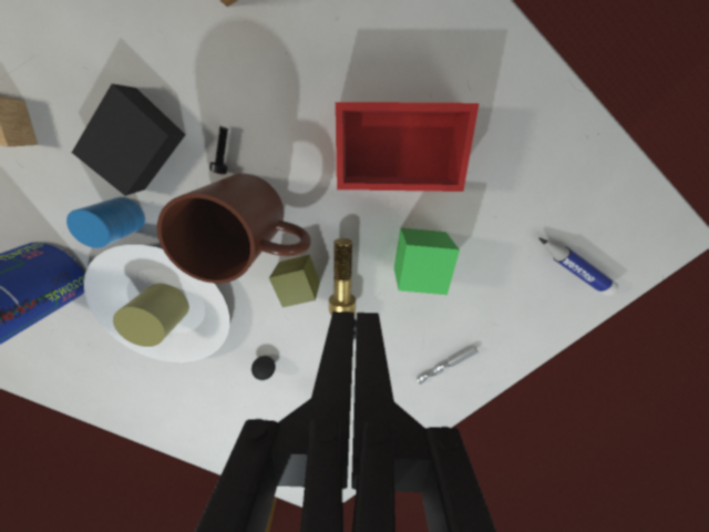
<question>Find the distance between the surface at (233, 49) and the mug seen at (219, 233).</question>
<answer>Around 158 millimeters.</answer>
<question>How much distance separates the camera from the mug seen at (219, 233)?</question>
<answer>The camera is 286 millimeters from the mug seen at (219, 233).</answer>
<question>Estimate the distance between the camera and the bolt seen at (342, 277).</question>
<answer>298 millimeters from the camera.</answer>
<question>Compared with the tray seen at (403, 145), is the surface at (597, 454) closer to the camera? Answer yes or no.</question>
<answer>no</answer>
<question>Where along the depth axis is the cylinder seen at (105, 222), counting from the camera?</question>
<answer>Its depth is about 253 millimeters.</answer>
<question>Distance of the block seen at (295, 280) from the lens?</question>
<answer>That's 285 millimeters.</answer>
